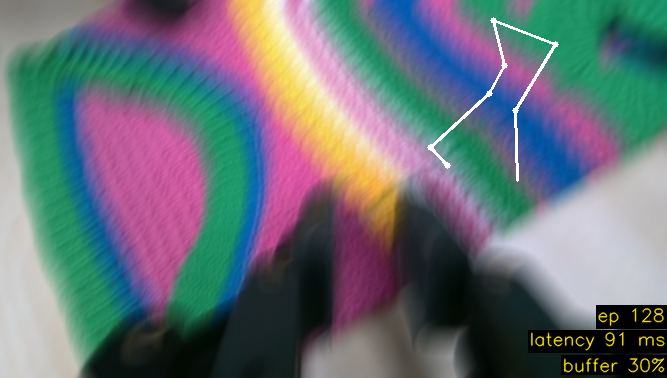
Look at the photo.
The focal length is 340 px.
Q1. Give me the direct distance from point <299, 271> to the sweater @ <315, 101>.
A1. about 7.5 centimeters

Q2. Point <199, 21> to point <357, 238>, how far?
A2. about 12.3 centimeters

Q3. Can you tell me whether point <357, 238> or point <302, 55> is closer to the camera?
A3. point <357, 238>

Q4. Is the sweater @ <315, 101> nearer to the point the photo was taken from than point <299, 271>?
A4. no

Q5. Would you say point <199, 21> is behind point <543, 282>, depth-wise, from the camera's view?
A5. yes

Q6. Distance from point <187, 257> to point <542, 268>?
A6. about 11.1 centimeters

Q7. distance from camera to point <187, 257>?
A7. about 10.2 centimeters

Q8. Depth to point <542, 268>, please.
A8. about 10.9 centimeters

